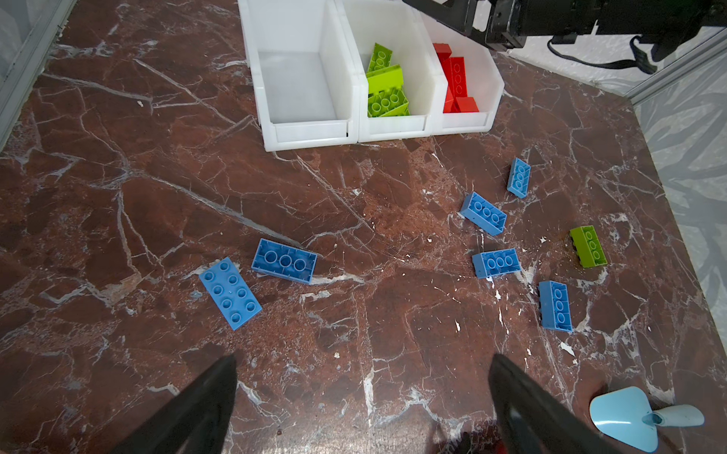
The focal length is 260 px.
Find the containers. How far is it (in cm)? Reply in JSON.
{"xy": [355, 90], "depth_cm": 31.1}
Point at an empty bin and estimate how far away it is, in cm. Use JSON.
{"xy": [311, 129], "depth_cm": 31.7}
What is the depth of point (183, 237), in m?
0.280
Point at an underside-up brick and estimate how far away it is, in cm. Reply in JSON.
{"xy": [284, 266], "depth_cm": 28.1}
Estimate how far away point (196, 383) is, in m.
0.078
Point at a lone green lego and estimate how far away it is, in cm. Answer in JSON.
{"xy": [588, 247], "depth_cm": 42.5}
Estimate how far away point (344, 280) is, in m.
0.317
